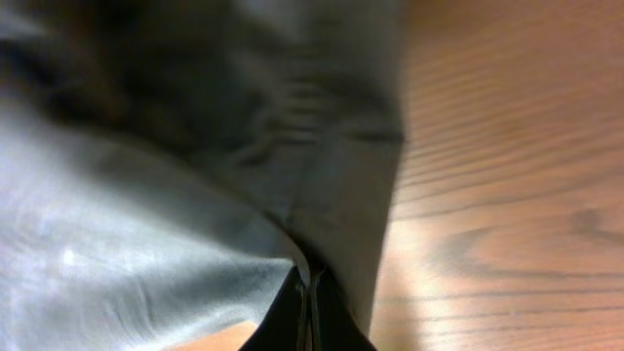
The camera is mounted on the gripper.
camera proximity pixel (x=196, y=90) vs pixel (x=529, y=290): pixel (x=196, y=90)
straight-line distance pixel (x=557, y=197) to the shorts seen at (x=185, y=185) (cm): 21.8
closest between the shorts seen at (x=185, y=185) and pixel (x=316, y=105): pixel (x=316, y=105)
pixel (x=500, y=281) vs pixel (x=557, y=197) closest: pixel (x=557, y=197)
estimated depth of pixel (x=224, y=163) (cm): 18.8
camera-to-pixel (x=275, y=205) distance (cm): 19.0
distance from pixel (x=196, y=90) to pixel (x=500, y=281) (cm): 22.5
